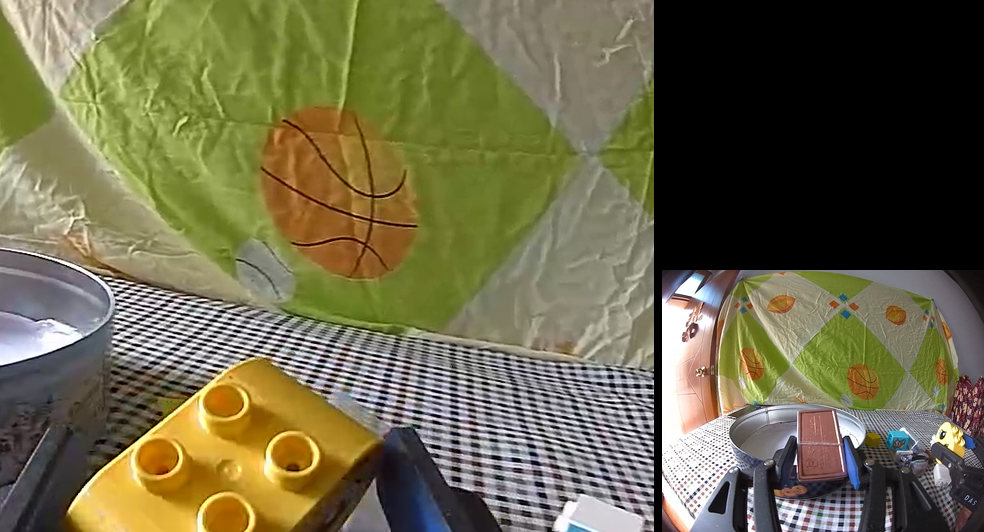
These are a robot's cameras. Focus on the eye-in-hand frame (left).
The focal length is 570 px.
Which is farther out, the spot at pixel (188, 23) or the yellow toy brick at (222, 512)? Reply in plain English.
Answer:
Of the spot at pixel (188, 23) and the yellow toy brick at (222, 512), the one sitting further away is the spot at pixel (188, 23).
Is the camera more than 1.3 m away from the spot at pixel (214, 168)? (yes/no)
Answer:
No
